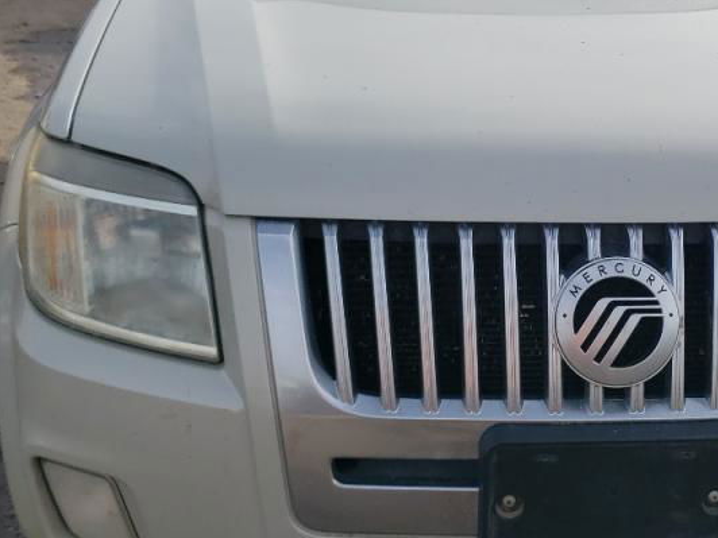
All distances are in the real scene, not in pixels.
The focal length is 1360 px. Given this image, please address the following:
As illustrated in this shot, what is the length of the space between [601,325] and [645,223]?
0.54 ft

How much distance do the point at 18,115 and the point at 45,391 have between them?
4.53m

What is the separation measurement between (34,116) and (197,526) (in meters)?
0.88

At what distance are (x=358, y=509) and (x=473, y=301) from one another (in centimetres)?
34

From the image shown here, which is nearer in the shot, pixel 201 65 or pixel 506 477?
pixel 506 477

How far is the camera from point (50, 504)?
218 centimetres

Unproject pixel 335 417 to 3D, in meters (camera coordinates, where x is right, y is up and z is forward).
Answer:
(-0.03, -0.21, 1.94)

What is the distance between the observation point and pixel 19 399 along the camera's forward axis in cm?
215

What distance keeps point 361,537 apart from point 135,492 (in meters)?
0.34

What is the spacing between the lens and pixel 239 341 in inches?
77.4

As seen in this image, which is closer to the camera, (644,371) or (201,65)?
(644,371)

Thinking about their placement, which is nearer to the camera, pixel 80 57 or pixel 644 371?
pixel 644 371

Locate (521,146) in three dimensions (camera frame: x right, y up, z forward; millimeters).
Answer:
(239, 180, 1978)

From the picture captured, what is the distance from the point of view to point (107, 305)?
6.89ft

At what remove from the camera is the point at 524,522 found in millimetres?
1948

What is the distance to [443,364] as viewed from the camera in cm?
195

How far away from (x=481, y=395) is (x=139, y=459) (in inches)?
19.9

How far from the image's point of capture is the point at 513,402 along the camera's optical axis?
1939mm

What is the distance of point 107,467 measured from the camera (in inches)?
81.5

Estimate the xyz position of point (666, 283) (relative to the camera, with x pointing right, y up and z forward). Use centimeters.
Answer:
(44, -2, 191)

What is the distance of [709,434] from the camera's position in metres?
1.90
